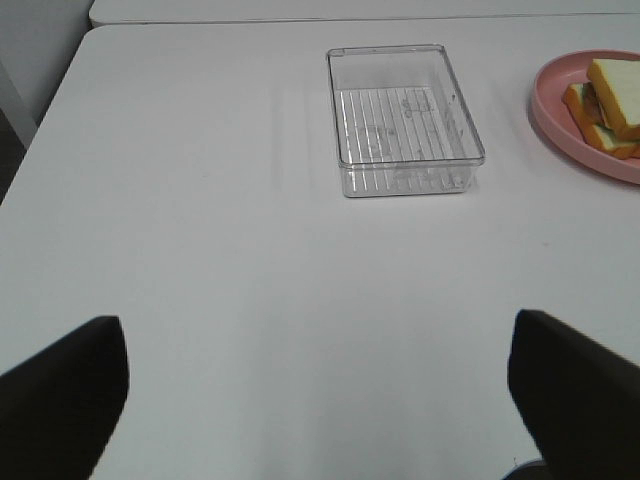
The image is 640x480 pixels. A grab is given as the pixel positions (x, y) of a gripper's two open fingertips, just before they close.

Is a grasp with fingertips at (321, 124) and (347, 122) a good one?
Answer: Yes

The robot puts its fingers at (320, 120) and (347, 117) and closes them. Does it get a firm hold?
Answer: Yes

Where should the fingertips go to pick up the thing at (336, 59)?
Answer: [[433, 123], [474, 117]]

